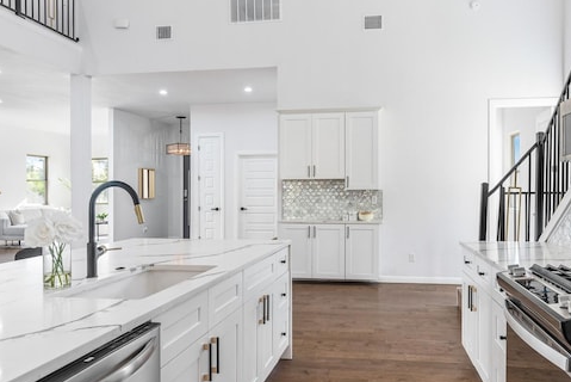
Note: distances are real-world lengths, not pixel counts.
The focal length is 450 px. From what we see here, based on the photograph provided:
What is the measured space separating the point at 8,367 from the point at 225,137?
7703 mm

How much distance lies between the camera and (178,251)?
2.79 meters

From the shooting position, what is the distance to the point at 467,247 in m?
2.94

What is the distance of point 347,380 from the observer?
286 centimetres

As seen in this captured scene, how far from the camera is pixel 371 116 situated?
5880 millimetres

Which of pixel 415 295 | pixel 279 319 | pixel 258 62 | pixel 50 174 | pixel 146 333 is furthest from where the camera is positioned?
pixel 50 174

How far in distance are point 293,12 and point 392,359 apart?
4.78 m

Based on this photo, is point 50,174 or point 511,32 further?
point 50,174

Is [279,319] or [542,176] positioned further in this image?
[542,176]

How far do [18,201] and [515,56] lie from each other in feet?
38.3

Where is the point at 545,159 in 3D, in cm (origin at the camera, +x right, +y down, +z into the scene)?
(223, -27, 372)

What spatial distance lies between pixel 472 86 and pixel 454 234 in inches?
77.3

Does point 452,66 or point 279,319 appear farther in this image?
point 452,66

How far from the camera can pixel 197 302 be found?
1718 mm

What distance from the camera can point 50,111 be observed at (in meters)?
9.96

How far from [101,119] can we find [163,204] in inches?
96.4

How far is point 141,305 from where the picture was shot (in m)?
1.43

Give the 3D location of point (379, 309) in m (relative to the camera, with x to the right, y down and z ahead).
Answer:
(0.98, 1.23, 4.58)

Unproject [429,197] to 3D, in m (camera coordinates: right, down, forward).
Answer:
(1.94, 0.09, 5.93)

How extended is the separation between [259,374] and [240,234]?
5990mm

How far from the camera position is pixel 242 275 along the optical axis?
2.28 meters

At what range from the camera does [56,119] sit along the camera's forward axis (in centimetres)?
1103

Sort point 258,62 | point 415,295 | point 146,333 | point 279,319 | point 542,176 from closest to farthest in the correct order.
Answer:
point 146,333 → point 279,319 → point 542,176 → point 415,295 → point 258,62
